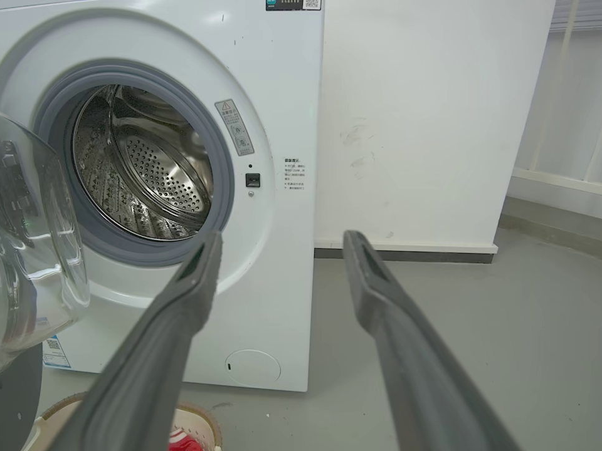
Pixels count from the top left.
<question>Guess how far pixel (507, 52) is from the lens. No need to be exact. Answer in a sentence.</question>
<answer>It's 91 centimetres away.</answer>
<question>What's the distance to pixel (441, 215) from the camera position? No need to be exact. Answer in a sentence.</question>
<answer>It's 112 centimetres away.</answer>
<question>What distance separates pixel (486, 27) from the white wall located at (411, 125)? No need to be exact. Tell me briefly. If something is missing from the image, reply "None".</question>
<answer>Just about 32 centimetres.</answer>
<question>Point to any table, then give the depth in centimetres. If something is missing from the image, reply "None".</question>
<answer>None</answer>
